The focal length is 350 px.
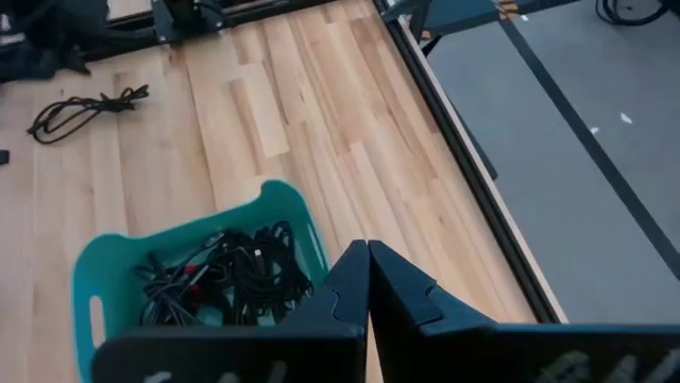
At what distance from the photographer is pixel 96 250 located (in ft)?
1.31

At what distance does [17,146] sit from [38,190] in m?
0.10

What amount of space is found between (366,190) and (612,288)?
52.55 inches

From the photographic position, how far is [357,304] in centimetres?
6.5

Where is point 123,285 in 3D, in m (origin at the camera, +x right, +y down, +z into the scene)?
(-0.285, 0.124, 0.455)

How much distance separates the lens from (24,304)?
48.2 cm

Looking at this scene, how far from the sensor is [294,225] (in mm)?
496

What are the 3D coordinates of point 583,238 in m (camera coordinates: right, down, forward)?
(1.009, 0.189, 1.392)

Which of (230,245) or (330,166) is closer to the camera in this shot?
(230,245)

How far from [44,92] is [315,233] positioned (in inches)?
23.58

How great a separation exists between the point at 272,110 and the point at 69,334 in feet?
1.47

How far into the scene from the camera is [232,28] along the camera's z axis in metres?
0.68

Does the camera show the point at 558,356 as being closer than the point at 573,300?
Yes

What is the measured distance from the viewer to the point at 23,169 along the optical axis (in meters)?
0.56

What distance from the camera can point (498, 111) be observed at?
1.62 meters

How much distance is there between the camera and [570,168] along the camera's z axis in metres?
1.51

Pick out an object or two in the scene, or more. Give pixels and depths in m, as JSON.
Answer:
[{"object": "tub", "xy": [96, 279], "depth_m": 0.410}]

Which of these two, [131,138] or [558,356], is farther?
[131,138]
